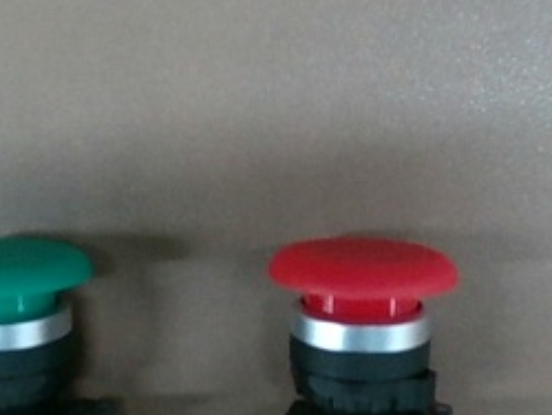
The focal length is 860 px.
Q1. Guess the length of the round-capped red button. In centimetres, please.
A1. 3.8

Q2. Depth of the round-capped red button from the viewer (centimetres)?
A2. 17.0

